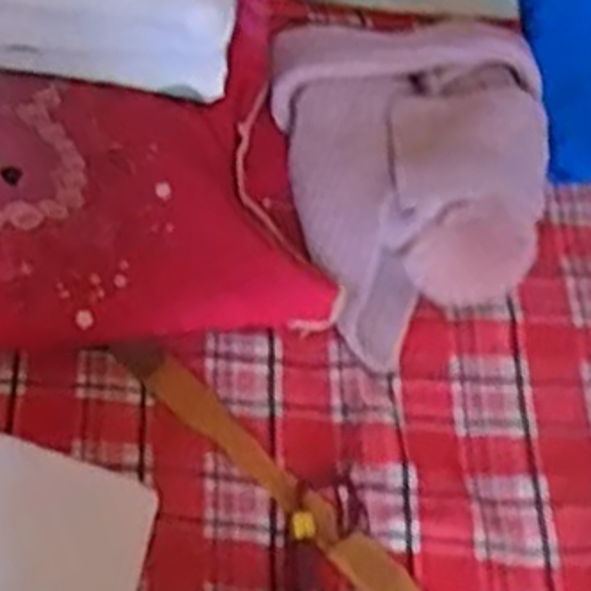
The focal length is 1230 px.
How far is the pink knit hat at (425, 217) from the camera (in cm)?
108.9
